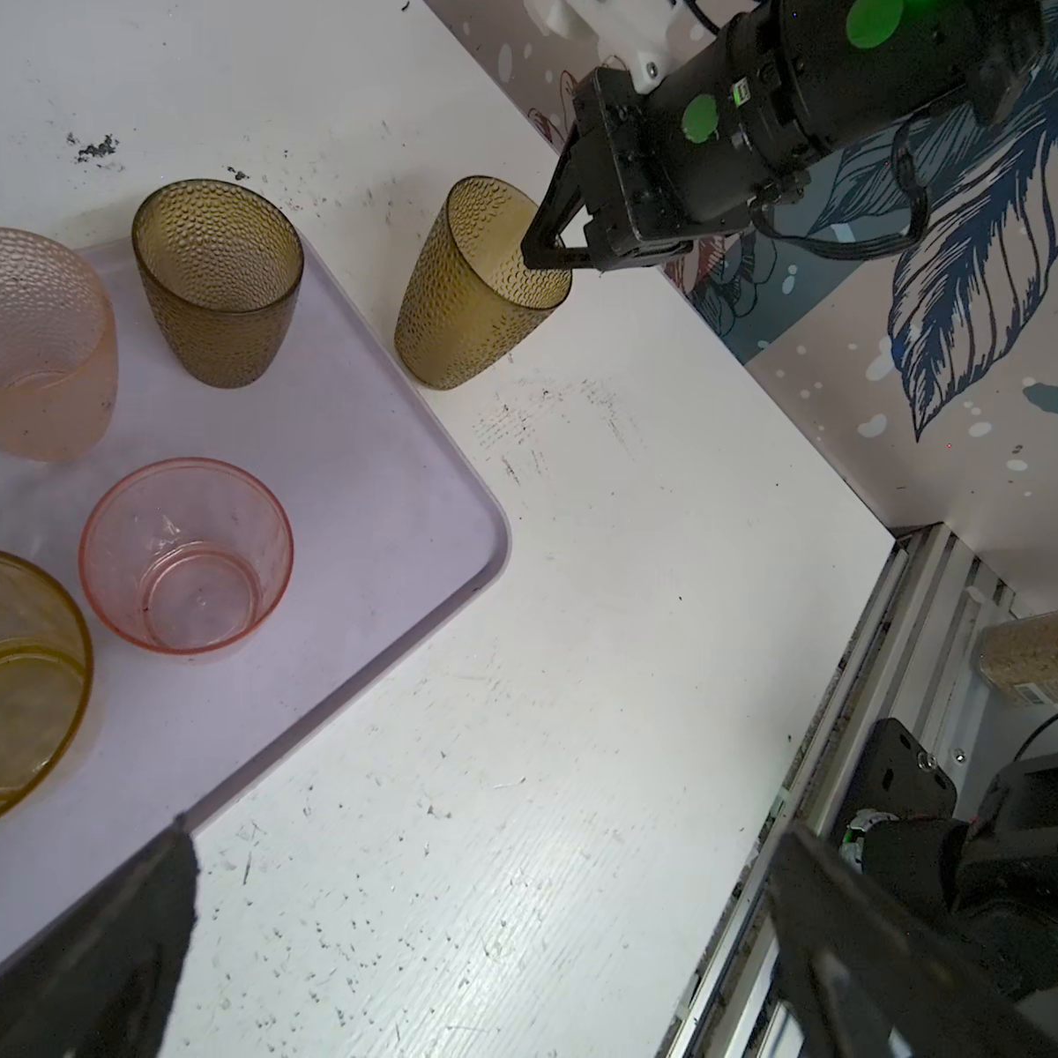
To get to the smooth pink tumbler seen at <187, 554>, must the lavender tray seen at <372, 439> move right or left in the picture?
Left
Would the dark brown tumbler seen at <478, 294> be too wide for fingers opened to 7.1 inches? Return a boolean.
False
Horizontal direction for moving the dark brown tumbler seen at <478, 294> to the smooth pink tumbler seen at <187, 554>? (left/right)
Left
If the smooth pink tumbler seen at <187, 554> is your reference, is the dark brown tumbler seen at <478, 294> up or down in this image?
Up
